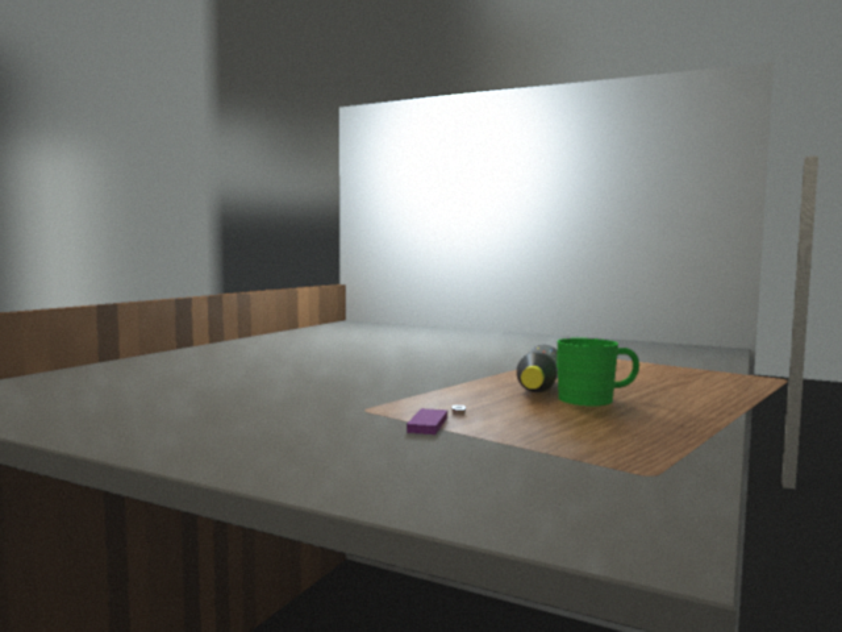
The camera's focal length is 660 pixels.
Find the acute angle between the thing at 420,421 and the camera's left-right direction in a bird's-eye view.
~77°
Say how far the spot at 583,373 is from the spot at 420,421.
~0.253 m
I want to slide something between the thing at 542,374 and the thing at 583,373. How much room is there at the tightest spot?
~0.009 m
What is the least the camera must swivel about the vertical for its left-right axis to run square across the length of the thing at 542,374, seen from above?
~18°
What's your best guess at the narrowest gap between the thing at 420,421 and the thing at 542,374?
~0.159 m
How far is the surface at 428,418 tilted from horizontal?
~0°
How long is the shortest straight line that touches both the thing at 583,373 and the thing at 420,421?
~0.186 m
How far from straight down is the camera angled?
~84°
